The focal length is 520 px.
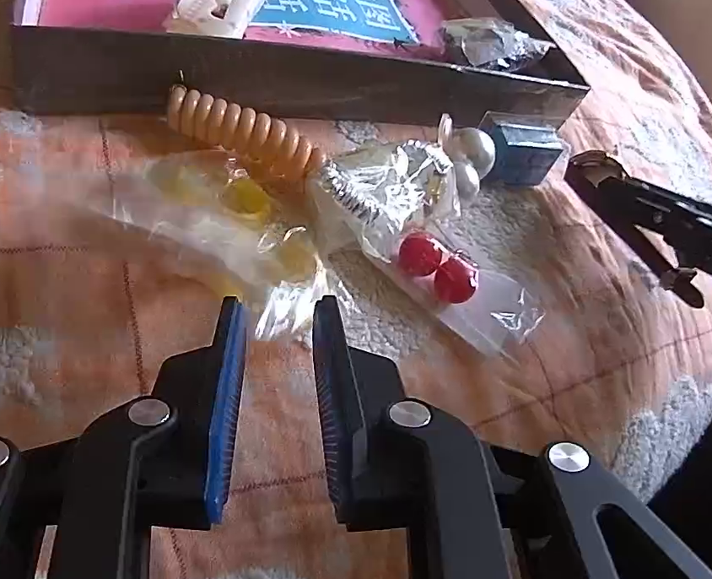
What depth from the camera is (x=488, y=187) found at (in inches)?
10.10

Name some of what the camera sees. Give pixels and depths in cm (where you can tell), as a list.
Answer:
- shallow dark box (277, 83): 19.2 cm
- blue box (521, 151): 24.0 cm
- orange spiral hair tie (243, 133)

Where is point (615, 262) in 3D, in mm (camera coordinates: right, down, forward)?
(146, -9, 267)

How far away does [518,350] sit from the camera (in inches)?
8.28

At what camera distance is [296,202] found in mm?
184

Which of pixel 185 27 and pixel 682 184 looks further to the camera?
pixel 682 184

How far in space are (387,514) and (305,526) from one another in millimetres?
86

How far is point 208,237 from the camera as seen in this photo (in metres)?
0.161

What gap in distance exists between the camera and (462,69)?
21.8 cm

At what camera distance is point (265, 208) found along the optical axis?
0.561 feet

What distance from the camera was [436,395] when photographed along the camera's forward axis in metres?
0.184

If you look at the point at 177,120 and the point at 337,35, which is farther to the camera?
the point at 337,35

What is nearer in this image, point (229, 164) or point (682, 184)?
point (229, 164)

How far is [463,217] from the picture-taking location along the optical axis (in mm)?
239

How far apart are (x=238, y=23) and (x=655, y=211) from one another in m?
0.206

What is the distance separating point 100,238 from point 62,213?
16 millimetres

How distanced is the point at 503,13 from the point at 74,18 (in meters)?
0.280

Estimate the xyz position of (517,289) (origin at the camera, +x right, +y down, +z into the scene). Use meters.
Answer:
(0.073, 0.002, 0.228)
